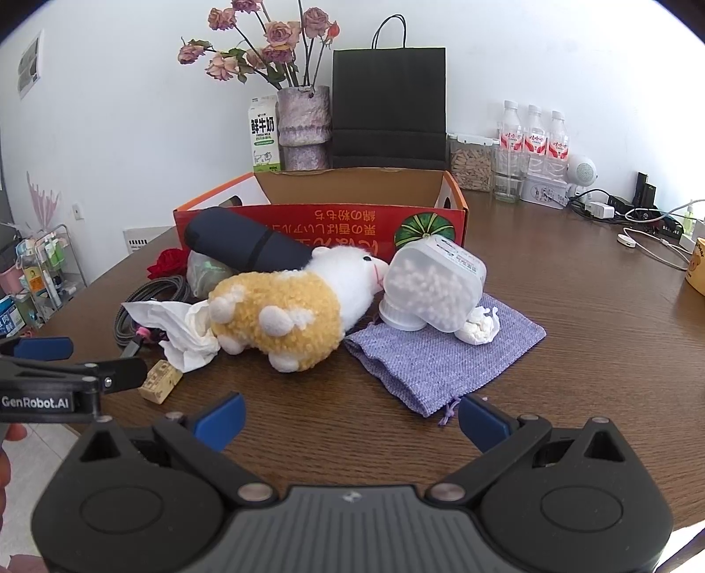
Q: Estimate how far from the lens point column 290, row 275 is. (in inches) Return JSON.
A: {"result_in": 8.3}
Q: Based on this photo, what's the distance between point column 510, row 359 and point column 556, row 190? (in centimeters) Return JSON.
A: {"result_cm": 57.3}
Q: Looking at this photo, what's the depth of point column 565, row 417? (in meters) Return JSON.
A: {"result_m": 0.175}
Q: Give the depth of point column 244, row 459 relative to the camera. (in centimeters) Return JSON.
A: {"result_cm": 16.5}
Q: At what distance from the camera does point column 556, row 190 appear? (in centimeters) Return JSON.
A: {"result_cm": 57.2}
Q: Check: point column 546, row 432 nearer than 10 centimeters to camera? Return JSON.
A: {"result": true}
